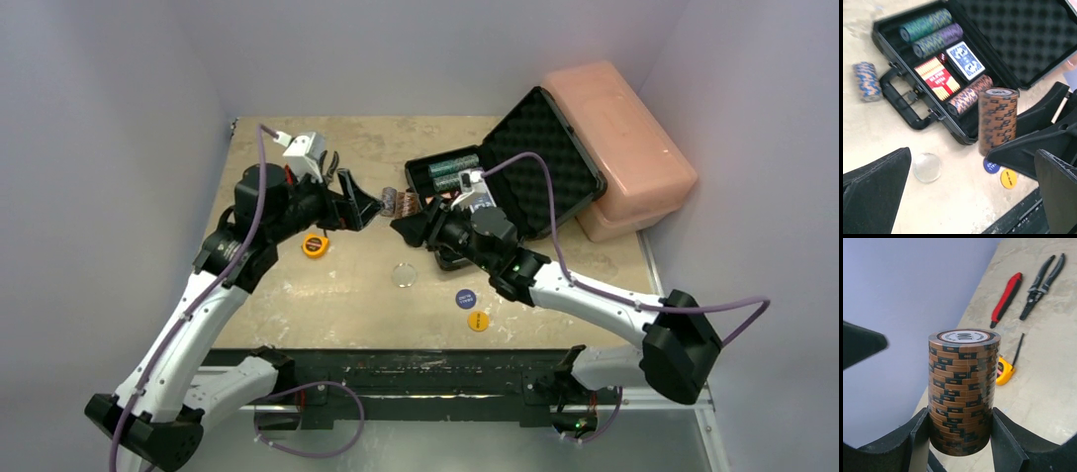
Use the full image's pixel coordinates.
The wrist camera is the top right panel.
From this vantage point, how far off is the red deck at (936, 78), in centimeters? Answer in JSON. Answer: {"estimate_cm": 47.6}
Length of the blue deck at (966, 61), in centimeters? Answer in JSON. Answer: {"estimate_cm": 9.5}
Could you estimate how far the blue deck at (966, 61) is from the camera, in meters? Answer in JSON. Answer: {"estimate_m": 0.538}
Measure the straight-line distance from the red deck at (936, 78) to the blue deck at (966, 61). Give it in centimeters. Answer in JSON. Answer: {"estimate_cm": 10.3}
